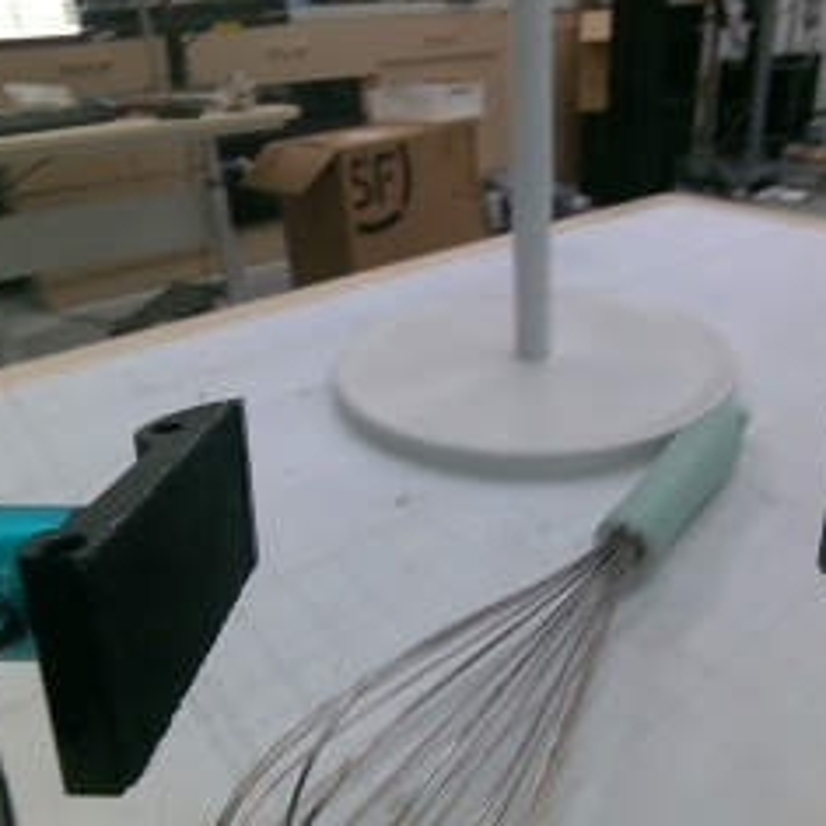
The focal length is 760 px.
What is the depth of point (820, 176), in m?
3.61
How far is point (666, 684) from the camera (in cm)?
22.4
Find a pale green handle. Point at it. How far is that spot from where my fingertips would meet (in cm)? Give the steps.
Where the fingertips would meet: at (530, 456), depth ~ 11.4 cm
Pale green handle: at (691, 470), depth ~ 28.5 cm
Forward = object depth - fingertip depth = 28.5 - 11.4 = 17.1 cm
Right of the fingertips ~ 7.5 cm
Down from the fingertips ~ 1.7 cm
Distance = sqrt(forward**2 + right**2 + down**2) = sqrt(17.1**2 + 7.5**2 + 1.7**2) = 18.7 cm
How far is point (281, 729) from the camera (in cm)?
21.6
